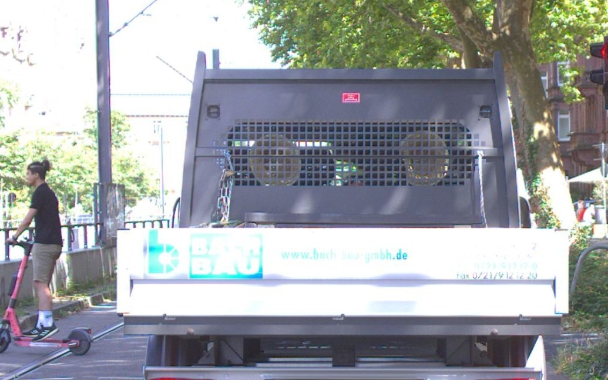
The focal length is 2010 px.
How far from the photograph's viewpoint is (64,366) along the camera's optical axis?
19.2 meters

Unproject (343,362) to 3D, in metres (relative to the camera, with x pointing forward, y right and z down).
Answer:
(11.40, 0.22, 0.97)

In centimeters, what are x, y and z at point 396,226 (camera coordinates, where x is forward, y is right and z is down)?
(1108, 51, 20)

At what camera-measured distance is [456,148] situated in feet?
38.1

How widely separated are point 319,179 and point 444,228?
35.5 inches

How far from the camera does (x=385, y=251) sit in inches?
362

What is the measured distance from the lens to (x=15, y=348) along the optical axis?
21.5 meters

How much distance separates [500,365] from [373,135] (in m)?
1.63

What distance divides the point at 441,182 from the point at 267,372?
5.79 feet

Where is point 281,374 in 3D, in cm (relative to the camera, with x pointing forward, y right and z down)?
(1045, -12, 95)

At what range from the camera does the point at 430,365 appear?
11133mm

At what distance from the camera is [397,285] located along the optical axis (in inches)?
363

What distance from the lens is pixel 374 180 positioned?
1163 cm

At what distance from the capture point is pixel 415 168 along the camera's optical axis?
457 inches

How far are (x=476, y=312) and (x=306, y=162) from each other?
2.76 meters

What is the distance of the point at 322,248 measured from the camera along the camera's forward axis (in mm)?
9189

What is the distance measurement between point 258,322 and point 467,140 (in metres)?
2.76
